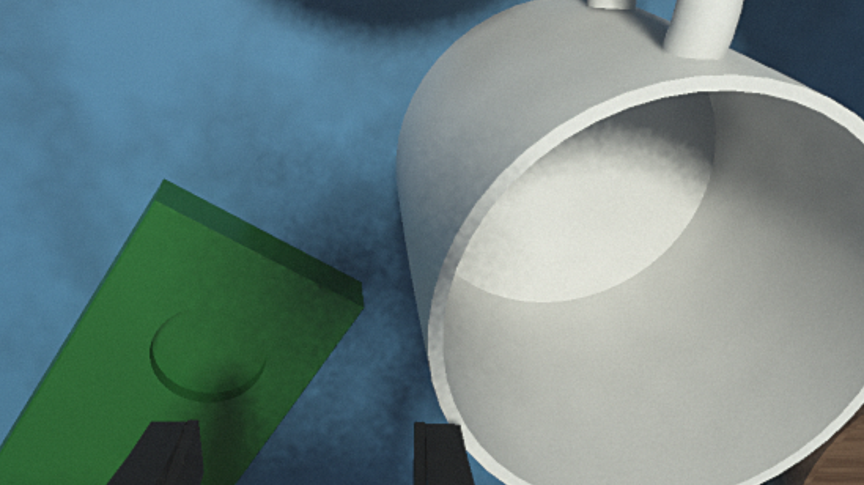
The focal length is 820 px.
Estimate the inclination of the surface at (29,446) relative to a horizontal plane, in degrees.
0
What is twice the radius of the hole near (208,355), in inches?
1
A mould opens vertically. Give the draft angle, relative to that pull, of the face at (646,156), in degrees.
90
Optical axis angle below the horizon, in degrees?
61
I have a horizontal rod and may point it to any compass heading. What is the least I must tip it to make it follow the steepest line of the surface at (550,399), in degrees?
89
